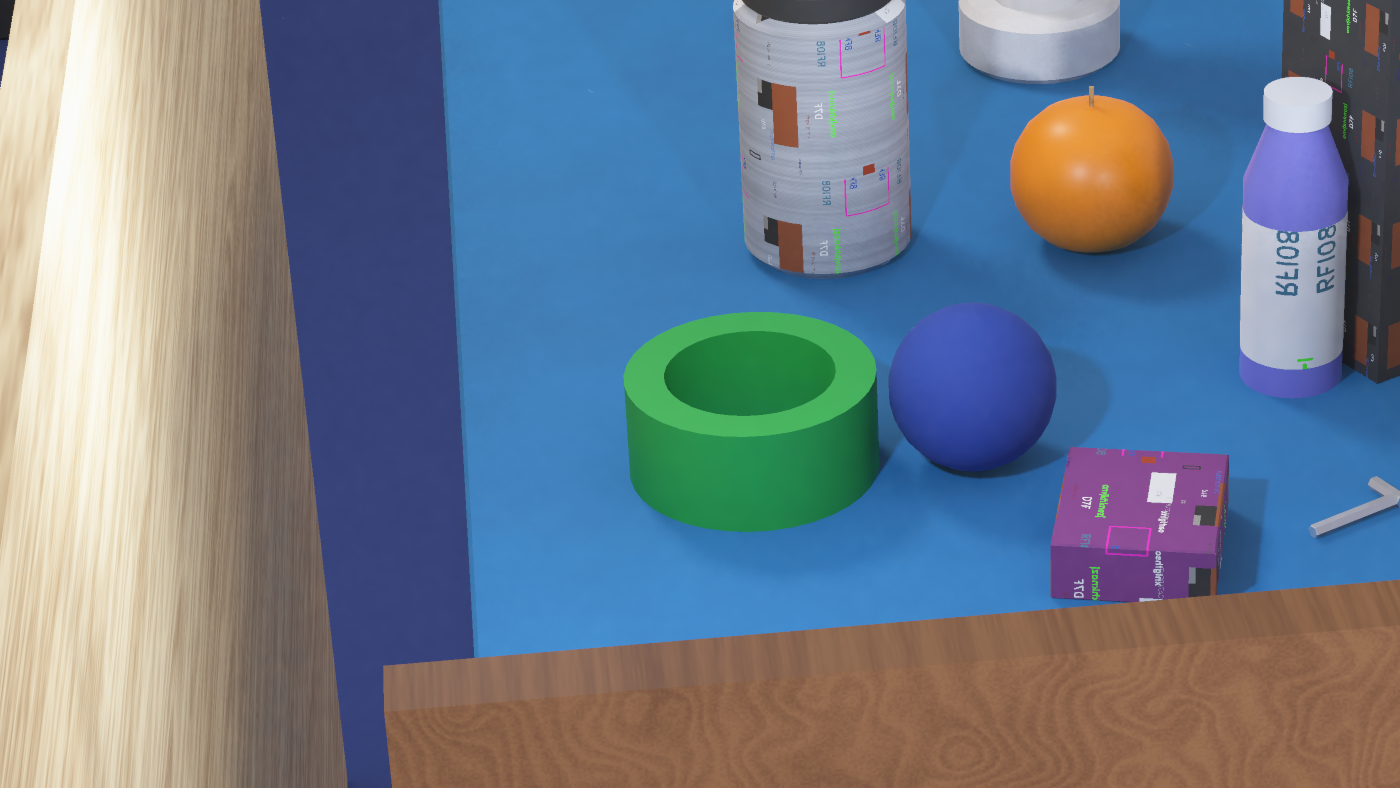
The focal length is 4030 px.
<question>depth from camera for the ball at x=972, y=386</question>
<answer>1.74 m</answer>
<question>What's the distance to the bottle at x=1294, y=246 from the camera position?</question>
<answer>1.79 m</answer>
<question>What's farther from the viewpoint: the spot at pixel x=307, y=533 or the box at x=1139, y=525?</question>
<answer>The spot at pixel x=307, y=533</answer>
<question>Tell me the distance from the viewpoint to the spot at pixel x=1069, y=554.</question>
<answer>1.68 m</answer>
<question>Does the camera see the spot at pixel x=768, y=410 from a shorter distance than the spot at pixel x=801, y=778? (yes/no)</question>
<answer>No</answer>
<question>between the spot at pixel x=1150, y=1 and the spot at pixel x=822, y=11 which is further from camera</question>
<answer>The spot at pixel x=1150, y=1</answer>
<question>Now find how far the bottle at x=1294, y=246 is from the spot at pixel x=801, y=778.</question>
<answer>0.86 m</answer>
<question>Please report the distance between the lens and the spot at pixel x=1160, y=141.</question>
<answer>1.94 m</answer>
